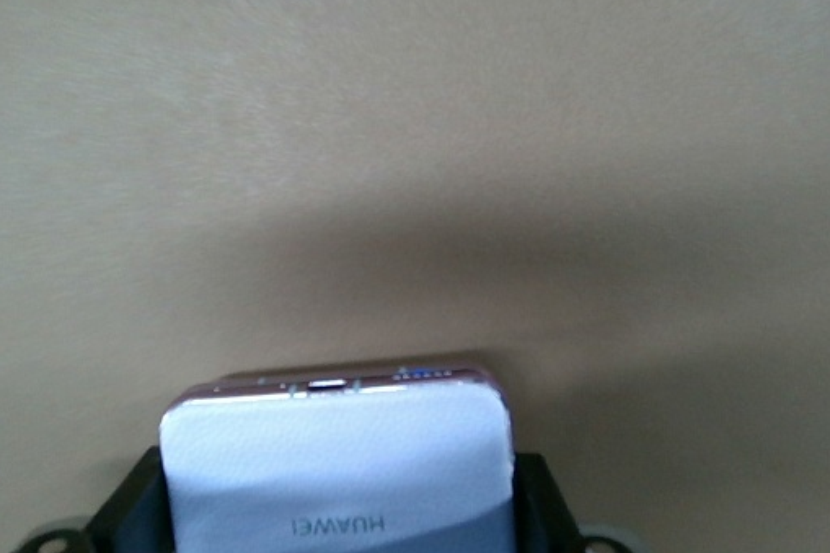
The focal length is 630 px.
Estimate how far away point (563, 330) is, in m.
0.156
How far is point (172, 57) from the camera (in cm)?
14.9
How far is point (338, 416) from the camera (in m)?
0.133
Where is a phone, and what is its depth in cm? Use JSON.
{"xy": [341, 498], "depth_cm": 13.3}
